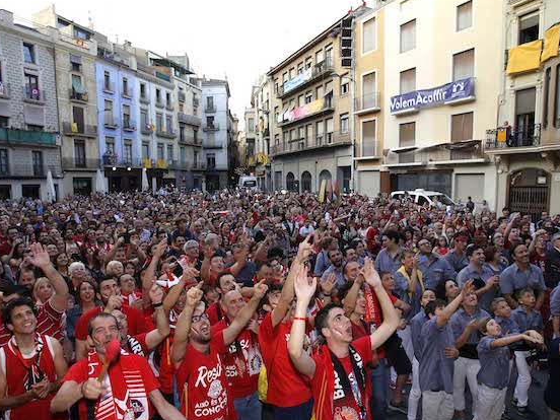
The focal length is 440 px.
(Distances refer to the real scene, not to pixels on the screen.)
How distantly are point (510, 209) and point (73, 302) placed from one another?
19894 mm

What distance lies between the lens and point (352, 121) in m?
31.9

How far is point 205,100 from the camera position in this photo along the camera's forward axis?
61.1 m

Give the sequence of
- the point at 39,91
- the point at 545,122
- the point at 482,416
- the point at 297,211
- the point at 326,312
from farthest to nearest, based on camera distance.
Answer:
the point at 39,91 > the point at 545,122 > the point at 297,211 > the point at 482,416 > the point at 326,312

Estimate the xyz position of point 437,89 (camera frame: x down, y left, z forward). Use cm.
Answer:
(-651, -863, 2436)

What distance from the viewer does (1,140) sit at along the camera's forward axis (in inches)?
1168

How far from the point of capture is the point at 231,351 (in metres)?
3.74

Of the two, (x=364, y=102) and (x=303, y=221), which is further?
(x=364, y=102)

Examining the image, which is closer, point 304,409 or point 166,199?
point 304,409

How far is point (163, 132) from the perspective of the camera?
48300 millimetres

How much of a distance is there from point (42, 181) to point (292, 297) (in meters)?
34.8

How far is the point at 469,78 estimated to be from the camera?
2260cm

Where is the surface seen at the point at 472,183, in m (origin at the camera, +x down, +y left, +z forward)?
(-1.35, -9.95, 22.71)

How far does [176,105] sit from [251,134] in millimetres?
19145

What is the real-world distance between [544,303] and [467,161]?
1710 centimetres

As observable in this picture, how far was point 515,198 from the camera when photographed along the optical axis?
20.3 m

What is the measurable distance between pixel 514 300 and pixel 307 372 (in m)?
3.95

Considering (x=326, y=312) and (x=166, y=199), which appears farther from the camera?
(x=166, y=199)

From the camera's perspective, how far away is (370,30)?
1187 inches

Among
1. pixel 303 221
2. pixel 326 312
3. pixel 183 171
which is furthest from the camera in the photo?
pixel 183 171

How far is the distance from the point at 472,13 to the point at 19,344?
25.2 m

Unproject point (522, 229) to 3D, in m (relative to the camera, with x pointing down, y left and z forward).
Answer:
(0.47, -5.57, 9.97)

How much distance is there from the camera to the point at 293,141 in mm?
41828
